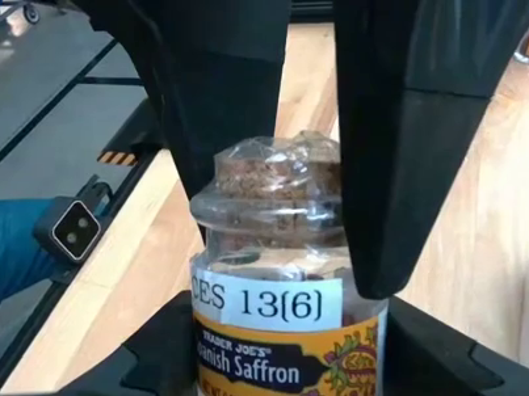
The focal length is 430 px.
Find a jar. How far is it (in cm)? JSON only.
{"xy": [289, 328], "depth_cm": 7.6}
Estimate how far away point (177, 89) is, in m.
0.096
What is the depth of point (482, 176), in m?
0.366
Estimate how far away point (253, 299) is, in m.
0.076
